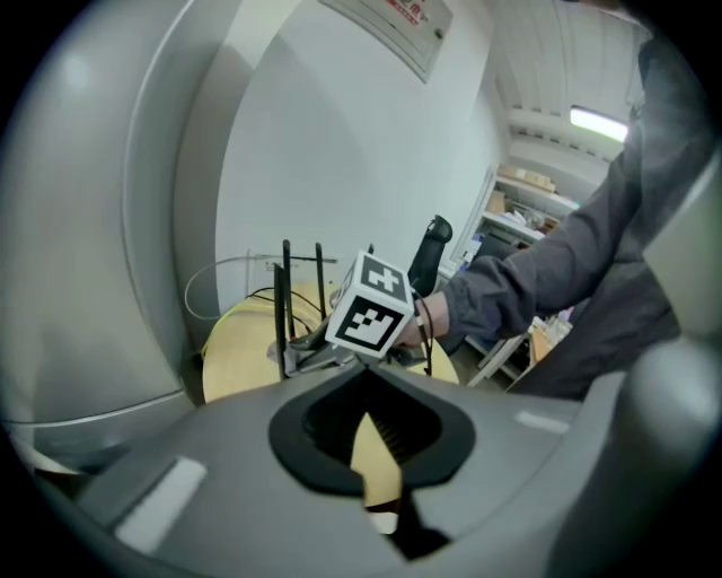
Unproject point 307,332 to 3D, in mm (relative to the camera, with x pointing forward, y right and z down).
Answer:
(377, -129, 105)

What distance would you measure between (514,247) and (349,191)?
1.609 metres

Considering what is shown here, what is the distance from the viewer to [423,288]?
1.215 m

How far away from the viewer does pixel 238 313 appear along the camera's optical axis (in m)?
0.345

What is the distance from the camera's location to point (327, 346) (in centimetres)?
21.5

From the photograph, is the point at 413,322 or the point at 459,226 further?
the point at 459,226

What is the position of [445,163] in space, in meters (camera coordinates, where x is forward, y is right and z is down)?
(0.738, 0.436, -0.663)

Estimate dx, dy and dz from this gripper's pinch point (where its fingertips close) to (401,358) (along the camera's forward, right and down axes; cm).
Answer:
(11.1, 4.4, 4.5)

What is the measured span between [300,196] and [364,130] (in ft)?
1.011

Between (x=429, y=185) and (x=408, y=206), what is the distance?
0.177 meters

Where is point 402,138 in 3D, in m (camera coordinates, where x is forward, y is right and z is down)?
(0.524, 0.150, -0.575)

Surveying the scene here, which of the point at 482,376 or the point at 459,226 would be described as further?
the point at 459,226

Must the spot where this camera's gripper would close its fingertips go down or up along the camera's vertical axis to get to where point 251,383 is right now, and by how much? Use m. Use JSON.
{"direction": "down", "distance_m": 0.105}

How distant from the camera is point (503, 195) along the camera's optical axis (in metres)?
1.335

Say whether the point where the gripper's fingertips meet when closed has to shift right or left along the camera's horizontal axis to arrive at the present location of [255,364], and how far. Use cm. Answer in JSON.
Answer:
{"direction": "left", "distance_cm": 20.2}

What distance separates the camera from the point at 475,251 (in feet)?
5.085

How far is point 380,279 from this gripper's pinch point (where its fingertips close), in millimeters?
82

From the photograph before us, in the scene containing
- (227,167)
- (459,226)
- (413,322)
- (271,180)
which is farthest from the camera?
(459,226)

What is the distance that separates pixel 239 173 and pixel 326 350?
45.9 cm

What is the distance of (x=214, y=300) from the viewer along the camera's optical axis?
1.437 ft

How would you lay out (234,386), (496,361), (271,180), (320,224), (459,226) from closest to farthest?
1. (234,386)
2. (271,180)
3. (320,224)
4. (496,361)
5. (459,226)

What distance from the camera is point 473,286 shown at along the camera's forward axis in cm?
17.3

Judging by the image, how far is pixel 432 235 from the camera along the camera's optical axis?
3.397 ft

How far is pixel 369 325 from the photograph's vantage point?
155mm

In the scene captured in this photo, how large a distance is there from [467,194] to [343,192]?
3.865 feet

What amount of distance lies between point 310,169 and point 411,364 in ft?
1.754
